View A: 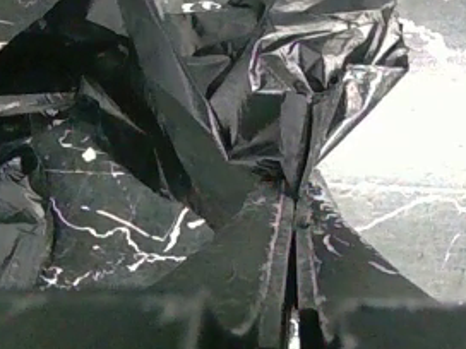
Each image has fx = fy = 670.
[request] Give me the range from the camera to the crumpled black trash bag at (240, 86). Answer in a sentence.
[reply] I'd estimate 13.8cm.
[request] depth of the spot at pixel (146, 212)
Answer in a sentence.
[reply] I'd estimate 34.8cm.
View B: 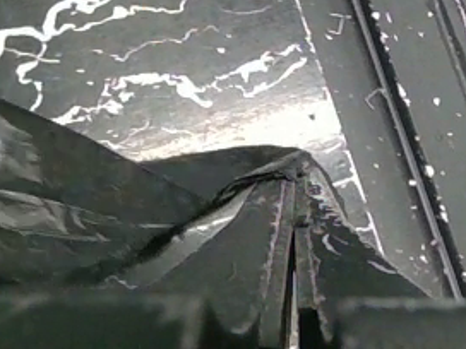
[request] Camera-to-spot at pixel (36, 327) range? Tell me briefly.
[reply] About 4.0cm from the camera.
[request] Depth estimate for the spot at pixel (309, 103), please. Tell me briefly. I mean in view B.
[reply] 38.6cm.
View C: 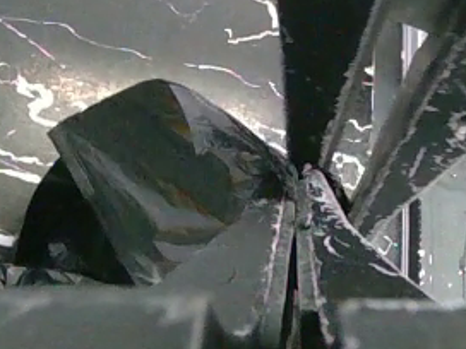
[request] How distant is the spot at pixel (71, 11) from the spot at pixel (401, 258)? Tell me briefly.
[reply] Roughly 28.4cm.
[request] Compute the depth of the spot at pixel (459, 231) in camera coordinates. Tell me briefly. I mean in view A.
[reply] Approximately 34.3cm.
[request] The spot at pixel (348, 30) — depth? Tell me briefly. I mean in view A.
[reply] Roughly 14.0cm.
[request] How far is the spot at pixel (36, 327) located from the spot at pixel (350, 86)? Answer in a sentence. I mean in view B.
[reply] It comes to 37.4cm.
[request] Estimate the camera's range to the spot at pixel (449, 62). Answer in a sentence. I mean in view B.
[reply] It's 40.1cm away.
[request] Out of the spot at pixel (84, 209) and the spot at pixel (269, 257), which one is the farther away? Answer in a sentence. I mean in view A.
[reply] The spot at pixel (84, 209) sits farther back.
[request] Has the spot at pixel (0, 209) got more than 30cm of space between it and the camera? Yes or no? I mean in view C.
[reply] yes
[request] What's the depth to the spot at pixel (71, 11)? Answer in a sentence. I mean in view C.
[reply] I'd say 41.4cm.
